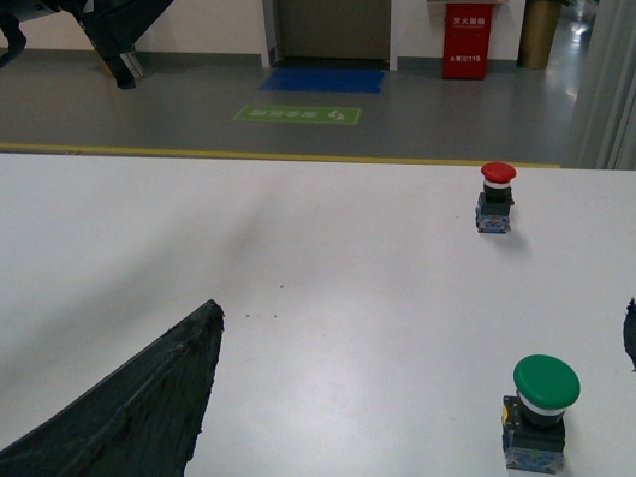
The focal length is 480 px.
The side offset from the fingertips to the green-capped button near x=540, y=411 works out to 8 centimeters to the right.
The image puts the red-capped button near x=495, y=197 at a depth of 52 centimeters.
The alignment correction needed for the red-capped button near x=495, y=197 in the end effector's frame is 12 centimeters to the right and 18 centimeters down.
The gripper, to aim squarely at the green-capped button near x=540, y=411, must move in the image down.
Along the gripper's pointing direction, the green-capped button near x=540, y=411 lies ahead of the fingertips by 10 centimeters.
